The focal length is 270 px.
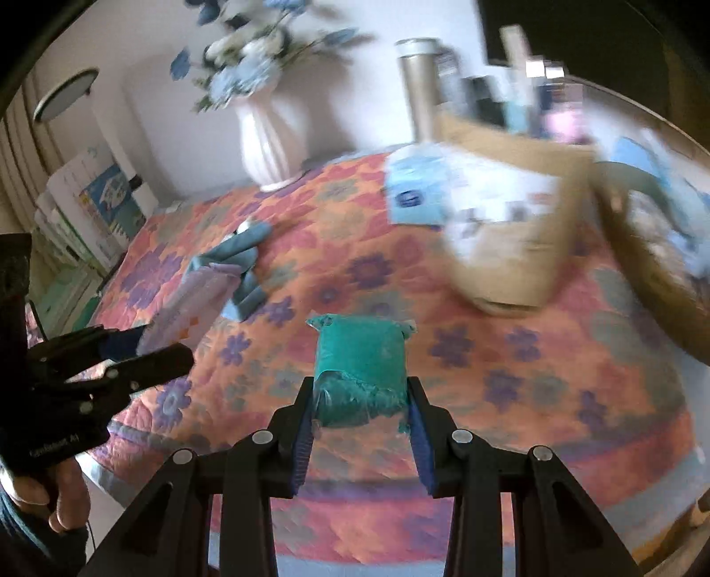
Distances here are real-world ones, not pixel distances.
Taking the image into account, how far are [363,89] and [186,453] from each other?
0.519m

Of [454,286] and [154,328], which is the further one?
[454,286]

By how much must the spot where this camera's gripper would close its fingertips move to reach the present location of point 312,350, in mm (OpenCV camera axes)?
(-33, -12, 60)

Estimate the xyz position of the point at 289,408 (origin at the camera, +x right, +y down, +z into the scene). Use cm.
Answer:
(-2.4, 3.2, 8.9)

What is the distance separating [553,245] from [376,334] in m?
0.111

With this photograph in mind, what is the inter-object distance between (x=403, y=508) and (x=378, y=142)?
526mm

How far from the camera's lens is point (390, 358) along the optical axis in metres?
0.109

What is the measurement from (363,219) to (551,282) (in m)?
0.197

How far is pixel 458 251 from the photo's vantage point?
0.160m

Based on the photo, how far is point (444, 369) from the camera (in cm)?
15.9

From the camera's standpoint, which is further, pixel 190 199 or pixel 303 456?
pixel 190 199

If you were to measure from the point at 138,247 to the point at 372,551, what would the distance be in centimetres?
60.8

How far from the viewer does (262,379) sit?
18.3 cm

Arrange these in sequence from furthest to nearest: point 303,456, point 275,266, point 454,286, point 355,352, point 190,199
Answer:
1. point 190,199
2. point 275,266
3. point 454,286
4. point 355,352
5. point 303,456

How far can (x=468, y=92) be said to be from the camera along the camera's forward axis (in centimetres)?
10.5

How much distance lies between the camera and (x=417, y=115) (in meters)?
0.348

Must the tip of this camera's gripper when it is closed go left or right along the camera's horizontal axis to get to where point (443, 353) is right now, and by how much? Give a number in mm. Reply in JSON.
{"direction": "right", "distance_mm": 52}

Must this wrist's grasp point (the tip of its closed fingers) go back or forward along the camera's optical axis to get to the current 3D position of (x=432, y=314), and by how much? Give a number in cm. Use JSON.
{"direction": "forward", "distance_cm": 5.6}

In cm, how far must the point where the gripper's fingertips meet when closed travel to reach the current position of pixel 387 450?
4.1

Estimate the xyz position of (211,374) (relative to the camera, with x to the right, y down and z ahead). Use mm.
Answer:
(-118, 47, 194)

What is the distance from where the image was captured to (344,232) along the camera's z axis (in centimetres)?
27.0

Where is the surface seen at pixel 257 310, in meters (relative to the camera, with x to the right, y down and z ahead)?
(-0.088, -0.004, 0.227)

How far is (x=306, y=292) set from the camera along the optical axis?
22.7 cm

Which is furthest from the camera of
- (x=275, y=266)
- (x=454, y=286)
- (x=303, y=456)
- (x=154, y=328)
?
(x=275, y=266)

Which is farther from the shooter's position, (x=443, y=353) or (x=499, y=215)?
(x=443, y=353)

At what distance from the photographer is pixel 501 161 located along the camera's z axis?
9.7 centimetres

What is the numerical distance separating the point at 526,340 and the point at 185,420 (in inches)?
10.02
